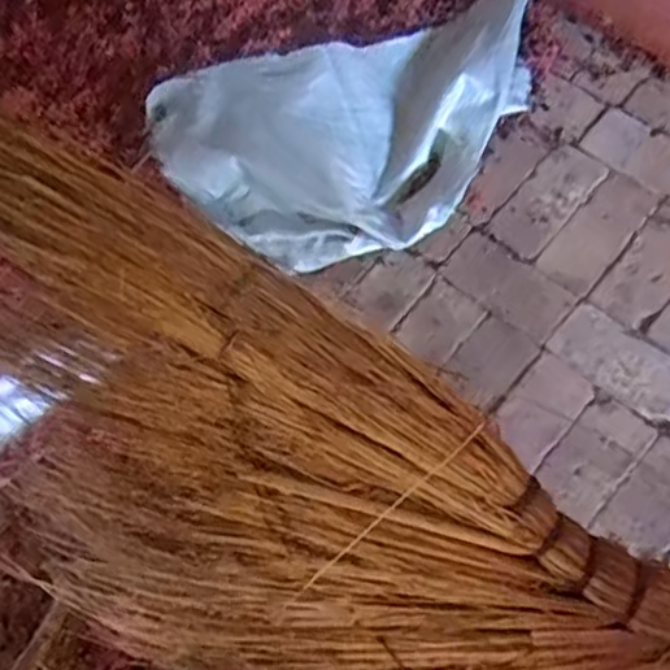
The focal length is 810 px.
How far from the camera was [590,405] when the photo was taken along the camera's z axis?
1306 mm

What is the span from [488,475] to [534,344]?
3.434 ft

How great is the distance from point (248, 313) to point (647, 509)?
1.058m

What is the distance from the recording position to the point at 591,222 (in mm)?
1440

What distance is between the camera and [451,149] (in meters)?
1.466

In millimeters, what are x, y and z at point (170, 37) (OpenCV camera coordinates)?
(-319, -579, 1567)

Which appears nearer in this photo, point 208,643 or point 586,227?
point 208,643

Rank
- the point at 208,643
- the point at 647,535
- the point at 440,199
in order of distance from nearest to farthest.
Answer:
the point at 208,643 → the point at 647,535 → the point at 440,199

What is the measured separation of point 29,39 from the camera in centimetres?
165.9

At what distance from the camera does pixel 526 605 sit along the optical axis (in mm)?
381

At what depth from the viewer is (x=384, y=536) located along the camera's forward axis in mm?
379

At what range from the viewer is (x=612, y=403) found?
1304 millimetres

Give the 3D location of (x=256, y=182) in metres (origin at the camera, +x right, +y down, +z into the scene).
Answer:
(-0.138, -0.268, 1.416)

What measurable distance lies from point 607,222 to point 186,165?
2.493 ft

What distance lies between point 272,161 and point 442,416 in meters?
1.132

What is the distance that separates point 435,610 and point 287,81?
1224mm

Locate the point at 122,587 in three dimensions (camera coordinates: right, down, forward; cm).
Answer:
(-10.7, 12.7, 40.9)

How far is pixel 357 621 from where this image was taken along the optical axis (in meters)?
0.388

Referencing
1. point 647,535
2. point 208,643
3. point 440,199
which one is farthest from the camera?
point 440,199

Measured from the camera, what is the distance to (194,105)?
144.8 centimetres

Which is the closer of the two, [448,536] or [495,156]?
[448,536]

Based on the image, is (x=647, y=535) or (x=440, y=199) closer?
(x=647, y=535)

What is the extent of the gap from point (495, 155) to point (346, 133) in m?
0.279
